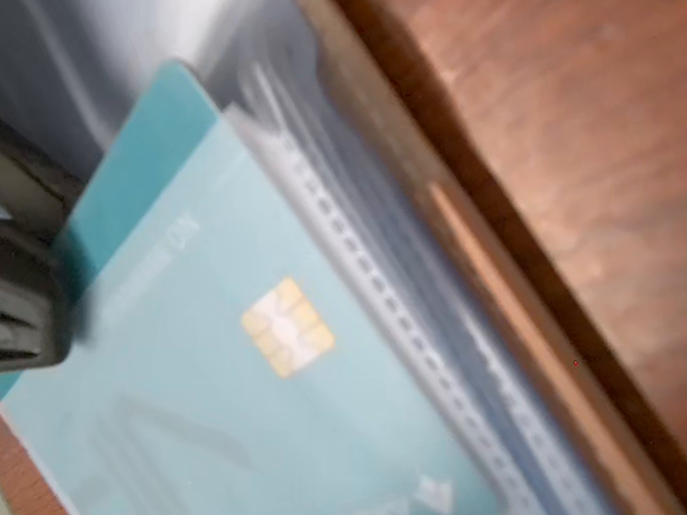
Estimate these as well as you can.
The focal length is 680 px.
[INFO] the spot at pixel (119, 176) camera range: 8.9 cm
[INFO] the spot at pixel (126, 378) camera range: 10.7 cm
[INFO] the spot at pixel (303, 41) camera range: 6.8 cm
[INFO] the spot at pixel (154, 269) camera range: 9.2 cm
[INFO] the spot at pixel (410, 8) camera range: 6.5 cm
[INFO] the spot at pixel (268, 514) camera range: 9.6 cm
